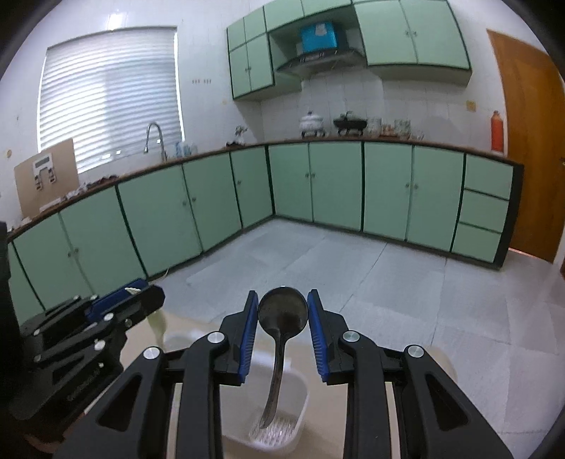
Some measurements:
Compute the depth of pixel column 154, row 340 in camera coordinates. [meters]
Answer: around 0.317 meters
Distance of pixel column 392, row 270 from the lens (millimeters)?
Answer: around 1237 millimeters
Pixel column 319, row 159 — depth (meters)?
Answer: around 1.642 meters
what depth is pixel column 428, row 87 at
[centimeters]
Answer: around 117.8 centimeters
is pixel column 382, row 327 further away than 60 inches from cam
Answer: no
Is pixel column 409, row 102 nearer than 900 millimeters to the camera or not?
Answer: no
